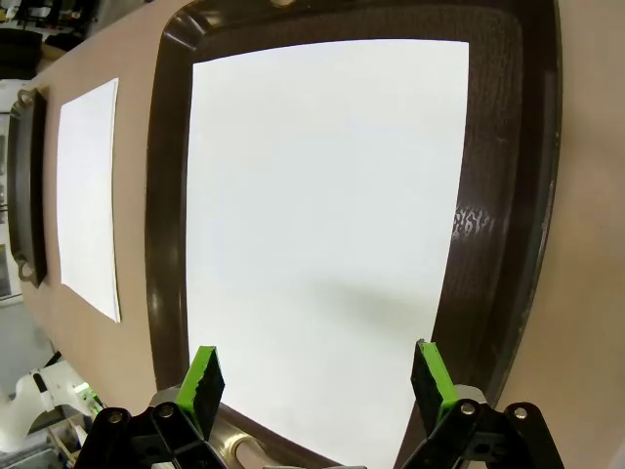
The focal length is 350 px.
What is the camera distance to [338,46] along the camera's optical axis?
0.629 ft

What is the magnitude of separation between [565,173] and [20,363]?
5.084 meters

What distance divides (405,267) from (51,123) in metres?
0.624

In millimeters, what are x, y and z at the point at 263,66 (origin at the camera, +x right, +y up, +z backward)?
(-36, 124, -221)

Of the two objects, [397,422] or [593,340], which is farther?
[397,422]

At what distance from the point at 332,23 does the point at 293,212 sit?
12.5 centimetres

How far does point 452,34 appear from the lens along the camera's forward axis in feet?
0.513

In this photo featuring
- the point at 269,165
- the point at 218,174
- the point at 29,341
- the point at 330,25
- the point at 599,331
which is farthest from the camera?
the point at 29,341

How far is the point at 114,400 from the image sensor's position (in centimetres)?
47.1

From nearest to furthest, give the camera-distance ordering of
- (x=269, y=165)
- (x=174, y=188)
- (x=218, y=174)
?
(x=269, y=165) → (x=218, y=174) → (x=174, y=188)

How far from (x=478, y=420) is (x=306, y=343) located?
160 mm

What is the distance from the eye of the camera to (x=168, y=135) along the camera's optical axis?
26.6 cm

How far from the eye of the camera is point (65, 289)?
0.500m

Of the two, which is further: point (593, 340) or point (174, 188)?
point (174, 188)

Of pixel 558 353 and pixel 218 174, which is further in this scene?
pixel 218 174

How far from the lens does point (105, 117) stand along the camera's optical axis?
35.0 centimetres

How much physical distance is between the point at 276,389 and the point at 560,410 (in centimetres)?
20.3

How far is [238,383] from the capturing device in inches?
11.06

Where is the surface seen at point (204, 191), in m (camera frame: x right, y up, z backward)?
(-0.086, 0.043, -0.266)

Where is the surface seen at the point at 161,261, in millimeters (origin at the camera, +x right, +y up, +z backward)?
(-135, -14, -292)

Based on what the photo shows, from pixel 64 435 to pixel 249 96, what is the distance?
16.881ft

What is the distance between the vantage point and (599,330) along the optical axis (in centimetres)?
14.3

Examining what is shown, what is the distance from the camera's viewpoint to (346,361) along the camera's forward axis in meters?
0.221
